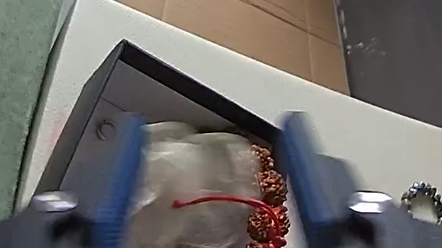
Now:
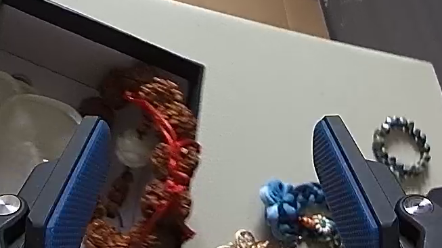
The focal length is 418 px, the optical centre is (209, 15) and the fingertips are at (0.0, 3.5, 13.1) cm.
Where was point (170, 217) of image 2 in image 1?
out of view
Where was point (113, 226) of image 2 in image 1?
out of view
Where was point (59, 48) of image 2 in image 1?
[150, 98]
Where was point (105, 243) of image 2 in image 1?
out of view
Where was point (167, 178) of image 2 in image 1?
[267, 240]
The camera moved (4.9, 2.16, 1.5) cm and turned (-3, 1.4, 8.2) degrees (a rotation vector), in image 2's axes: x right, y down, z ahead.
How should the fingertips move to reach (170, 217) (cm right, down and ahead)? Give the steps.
Match in image 1: out of view, so can't triangulate
Estimated depth ≈ 14.2 cm
Right of the camera ≈ -1.4 cm
Down from the camera ≈ 7.5 cm
From the fingertips = (right, down, depth) − fingertips = (-1.4, 7.5, 14.2) − (0.0, 3.5, 13.1) = (-1.4, 4.0, 1.1) cm
Would closing now pinch that exact spot? no
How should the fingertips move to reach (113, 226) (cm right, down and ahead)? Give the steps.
Match in image 1: out of view, so can't triangulate
Estimated depth ≈ 17.4 cm
Right of the camera ≈ -4.5 cm
Down from the camera ≈ 9.9 cm
From the fingertips = (right, down, depth) − fingertips = (-4.5, 9.9, 17.4) − (0.0, 3.5, 13.1) = (-4.5, 6.4, 4.3) cm
Would closing now pinch that exact spot? no
